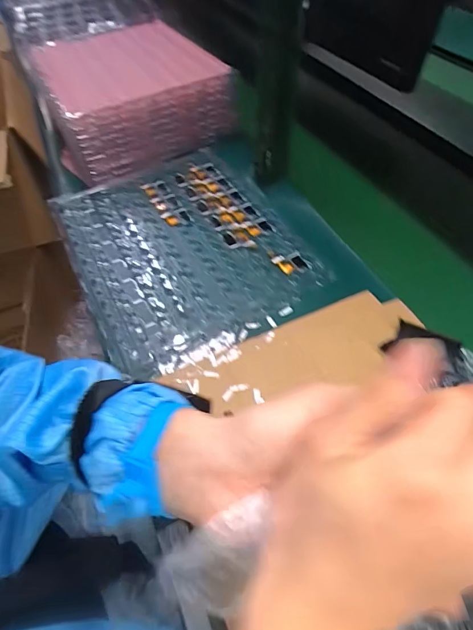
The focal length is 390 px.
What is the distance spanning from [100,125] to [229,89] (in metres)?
0.233

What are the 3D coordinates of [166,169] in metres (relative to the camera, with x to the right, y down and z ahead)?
(-0.122, -0.254, 0.674)

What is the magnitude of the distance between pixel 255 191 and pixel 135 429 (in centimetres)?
50.3

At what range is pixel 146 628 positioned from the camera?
1.330 ft

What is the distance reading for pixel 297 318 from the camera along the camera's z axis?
478 millimetres

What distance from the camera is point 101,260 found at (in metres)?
0.562

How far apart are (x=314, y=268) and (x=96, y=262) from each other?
31.1 centimetres

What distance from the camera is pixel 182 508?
0.199m

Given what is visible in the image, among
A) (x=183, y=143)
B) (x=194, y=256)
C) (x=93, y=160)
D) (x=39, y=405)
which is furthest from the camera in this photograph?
(x=183, y=143)

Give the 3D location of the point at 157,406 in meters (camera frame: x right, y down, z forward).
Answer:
(-0.048, 0.056, 0.237)

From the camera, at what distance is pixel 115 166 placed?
671mm

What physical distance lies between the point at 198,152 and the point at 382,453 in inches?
26.47

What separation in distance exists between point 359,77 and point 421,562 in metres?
0.962

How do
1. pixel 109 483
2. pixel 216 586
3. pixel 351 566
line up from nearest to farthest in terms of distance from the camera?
1. pixel 351 566
2. pixel 216 586
3. pixel 109 483

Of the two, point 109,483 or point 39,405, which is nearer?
point 109,483

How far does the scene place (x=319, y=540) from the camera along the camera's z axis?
15.7cm

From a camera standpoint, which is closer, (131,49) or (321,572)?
(321,572)

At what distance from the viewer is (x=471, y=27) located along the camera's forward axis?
1117 mm

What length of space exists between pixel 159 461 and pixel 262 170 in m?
0.555

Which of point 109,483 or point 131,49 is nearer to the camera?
point 109,483

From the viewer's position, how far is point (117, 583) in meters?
0.426

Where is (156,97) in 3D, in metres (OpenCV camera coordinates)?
(-0.134, -0.365, 0.648)

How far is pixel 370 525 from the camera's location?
150 millimetres
